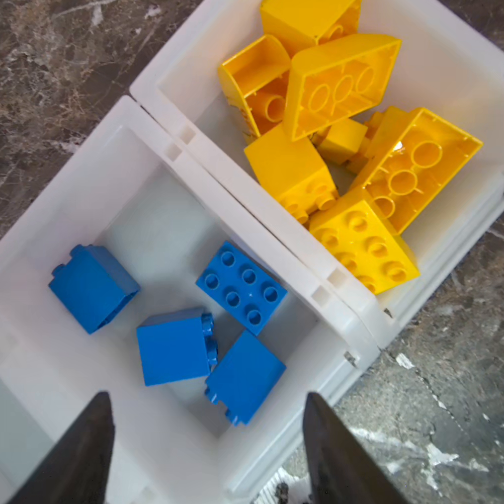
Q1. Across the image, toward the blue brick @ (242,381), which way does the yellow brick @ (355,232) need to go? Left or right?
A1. Left

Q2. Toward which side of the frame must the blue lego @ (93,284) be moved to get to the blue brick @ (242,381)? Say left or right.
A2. Right

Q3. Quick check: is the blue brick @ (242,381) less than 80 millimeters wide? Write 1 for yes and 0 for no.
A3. 1

